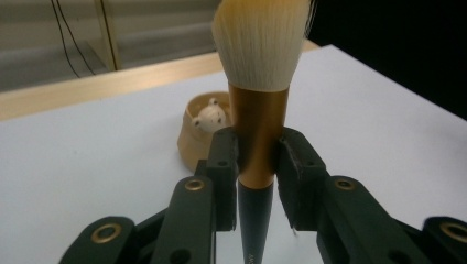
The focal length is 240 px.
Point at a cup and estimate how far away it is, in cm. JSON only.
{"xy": [194, 141], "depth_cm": 26.6}
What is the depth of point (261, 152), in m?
0.090
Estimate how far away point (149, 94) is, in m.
0.393
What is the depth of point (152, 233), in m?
0.066
